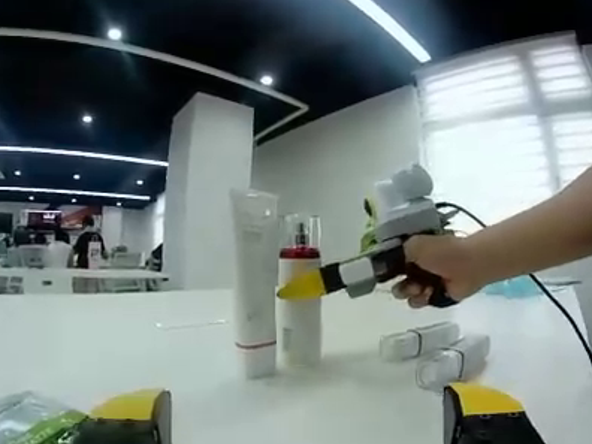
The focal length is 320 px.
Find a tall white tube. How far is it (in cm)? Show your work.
Location: (253, 208)
Opposite edges: (235, 284), (275, 284)
Size in the image = 275 − 235 = 40 px
Real size ≈ 4.0 cm
Depth = focal length × real size ÷ size in the image = 320 × 4.0 ÷ 40 = 32.0 cm
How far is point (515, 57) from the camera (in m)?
1.912
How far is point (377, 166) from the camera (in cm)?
292.1
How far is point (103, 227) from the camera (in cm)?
499.2
